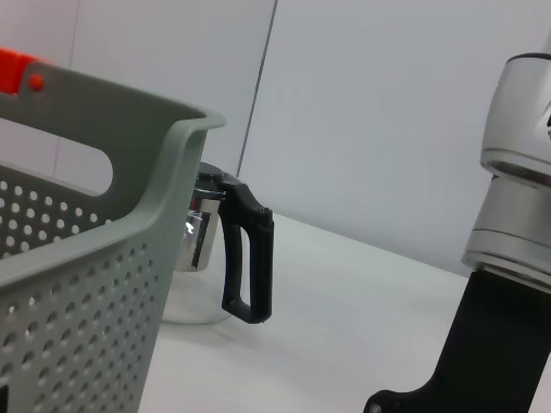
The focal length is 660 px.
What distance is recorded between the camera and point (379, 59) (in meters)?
0.865

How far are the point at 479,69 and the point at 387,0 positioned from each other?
0.146 m

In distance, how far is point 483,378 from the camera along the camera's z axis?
0.995ft

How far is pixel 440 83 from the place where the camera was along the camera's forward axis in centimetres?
84.5

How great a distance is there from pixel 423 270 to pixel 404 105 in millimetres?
215

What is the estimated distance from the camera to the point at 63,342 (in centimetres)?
23.2

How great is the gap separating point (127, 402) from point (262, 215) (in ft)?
0.709

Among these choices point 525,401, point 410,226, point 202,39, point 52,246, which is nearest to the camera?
point 52,246

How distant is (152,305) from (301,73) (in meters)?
0.645

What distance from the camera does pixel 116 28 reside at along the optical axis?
0.626 meters

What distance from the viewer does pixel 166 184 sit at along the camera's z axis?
0.260m

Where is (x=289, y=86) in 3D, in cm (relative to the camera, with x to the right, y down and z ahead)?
(1.9, -16.5, 91.1)

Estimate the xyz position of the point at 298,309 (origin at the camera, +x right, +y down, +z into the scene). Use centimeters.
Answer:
(2.1, 9.7, 62.0)

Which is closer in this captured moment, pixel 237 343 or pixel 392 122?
pixel 237 343

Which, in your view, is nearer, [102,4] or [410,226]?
[102,4]

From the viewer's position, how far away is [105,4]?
60.1cm

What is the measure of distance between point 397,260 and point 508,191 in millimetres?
550

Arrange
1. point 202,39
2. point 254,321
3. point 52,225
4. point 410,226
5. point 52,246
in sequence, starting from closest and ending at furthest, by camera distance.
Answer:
point 52,246, point 52,225, point 254,321, point 202,39, point 410,226

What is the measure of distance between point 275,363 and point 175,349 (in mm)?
77

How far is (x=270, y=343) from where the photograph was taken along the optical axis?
0.535 meters

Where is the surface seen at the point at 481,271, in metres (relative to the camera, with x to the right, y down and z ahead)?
(0.098, 0.031, 0.315)

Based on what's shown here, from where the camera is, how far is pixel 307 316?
606mm

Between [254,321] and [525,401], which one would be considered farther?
[254,321]
